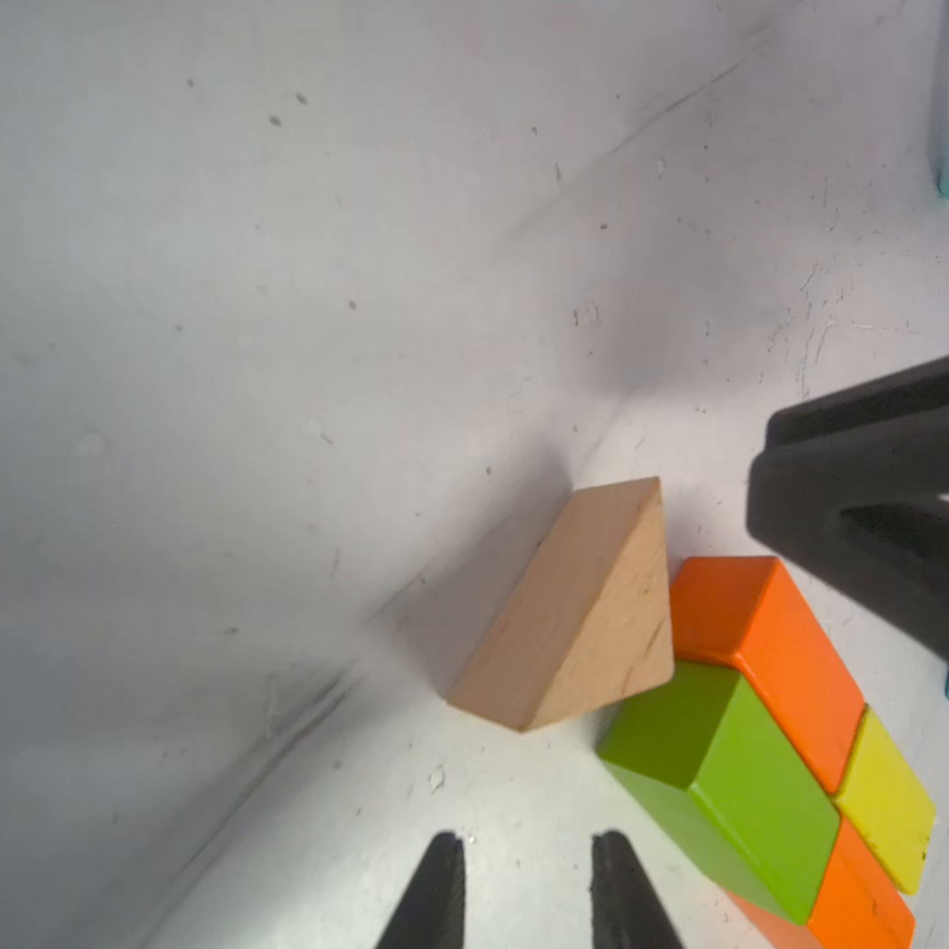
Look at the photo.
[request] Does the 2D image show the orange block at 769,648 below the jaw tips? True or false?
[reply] False.
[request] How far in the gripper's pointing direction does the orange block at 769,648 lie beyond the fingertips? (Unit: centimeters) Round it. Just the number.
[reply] 6
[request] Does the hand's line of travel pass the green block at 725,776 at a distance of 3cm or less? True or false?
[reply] False.
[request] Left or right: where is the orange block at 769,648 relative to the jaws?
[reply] right
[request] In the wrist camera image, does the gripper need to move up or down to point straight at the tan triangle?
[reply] up
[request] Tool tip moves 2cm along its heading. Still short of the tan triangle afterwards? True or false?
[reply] True.
